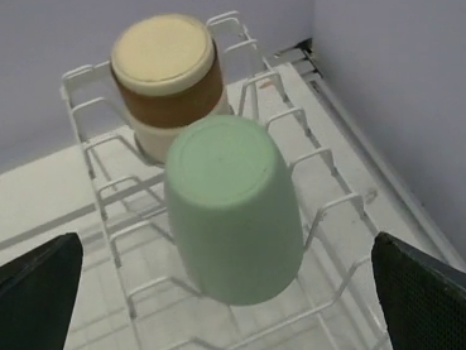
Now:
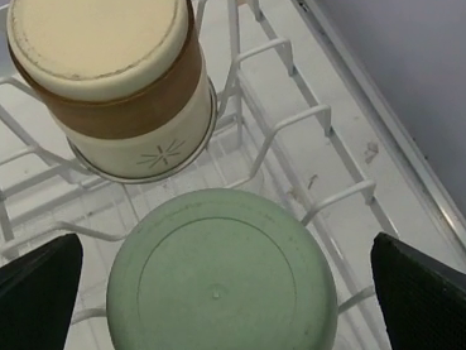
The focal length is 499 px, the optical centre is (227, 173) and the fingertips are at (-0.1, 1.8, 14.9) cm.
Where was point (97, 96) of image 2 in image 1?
[159, 92]
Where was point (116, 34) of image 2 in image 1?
[172, 59]
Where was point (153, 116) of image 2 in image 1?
[192, 111]
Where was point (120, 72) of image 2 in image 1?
[173, 78]
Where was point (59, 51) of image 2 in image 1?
[138, 68]
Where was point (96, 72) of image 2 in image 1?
[159, 77]
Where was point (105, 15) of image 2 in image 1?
[165, 50]
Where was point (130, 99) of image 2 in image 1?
[178, 95]
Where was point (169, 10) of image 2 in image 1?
[202, 47]
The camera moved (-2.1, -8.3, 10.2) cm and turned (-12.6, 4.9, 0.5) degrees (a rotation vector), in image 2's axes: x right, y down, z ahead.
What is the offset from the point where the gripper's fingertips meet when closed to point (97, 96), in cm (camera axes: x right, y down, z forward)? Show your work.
Match in image 1: (159, 92)
Lens distortion: small
With the camera's turn undone = (159, 92) rotated by (12.6, -4.9, -0.5) degrees = (108, -28)
Shift in y = -28 - 96 = -124 px
Pixels from centre = -28 - 173 = -201 px
Depth = (focal length * move down - pixels from centre * move ahead) / shift = (499 * (-8.3) - (-201) * 10.2) / (-124) = (-4141.7 - (-2050.2)) / (-124) = -2091.5 / (-124) = 16.9 cm
Right of the camera = (x - centre x) * depth / focal length = (97 - 227) * 16.9 / 499 = -4.4 cm
Down from the camera = (y - centre y) * depth / focal length = (96 - 173) * 16.9 / 499 = -2.6 cm
Offset = (right, down, depth) - fingertips = (-4.4, -2.6, 16.9) - (-0.1, 1.8, 14.9) = (-4.3, -4.4, 2.0) cm
Between the fingers? no
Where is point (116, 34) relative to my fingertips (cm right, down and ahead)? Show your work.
Match in image 1: (172, 59)
Lens distortion: small
With the camera's turn undone = (172, 59) rotated by (12.6, -4.9, -0.5) degrees = (120, -67)
Shift in y = -67 - 34 = -101 px
Pixels from centre = -67 - 173 = -240 px
Depth = (focal length * move down - pixels from centre * move ahead) / shift = (499 * (-8.3) - (-240) * 10.2) / (-101) = (-4141.7 - (-2448)) / (-101) = -1693.7 / (-101) = 16.8 cm
Right of the camera = (x - centre x) * depth / focal length = (116 - 227) * 16.8 / 499 = -3.7 cm
Down from the camera = (y - centre y) * depth / focal length = (34 - 173) * 16.8 / 499 = -4.7 cm
Offset = (right, down, depth) - fingertips = (-3.7, -4.7, 16.8) - (-0.1, 1.8, 14.9) = (-3.6, -6.5, 1.9) cm
Between the fingers? no
